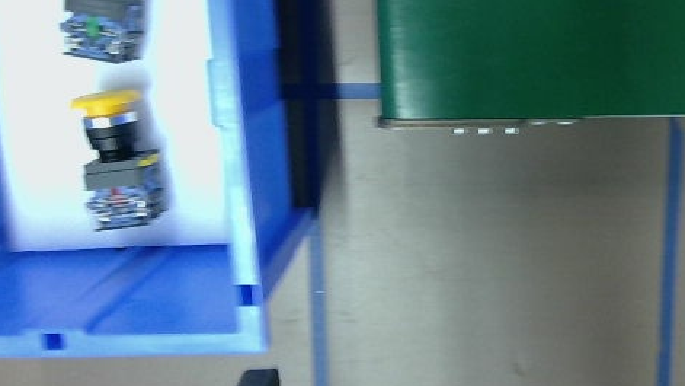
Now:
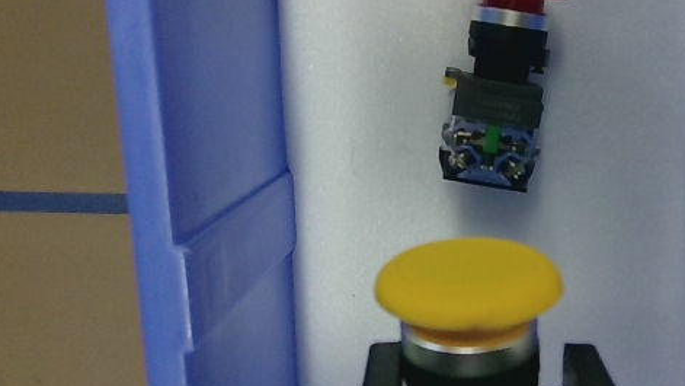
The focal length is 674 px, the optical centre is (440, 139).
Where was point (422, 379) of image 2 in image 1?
moved
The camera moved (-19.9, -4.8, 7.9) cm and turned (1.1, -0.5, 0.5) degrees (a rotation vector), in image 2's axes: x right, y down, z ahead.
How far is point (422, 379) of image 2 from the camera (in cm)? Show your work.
In image 1: it moved, so can't triangulate
Depth ≈ 13.9 cm
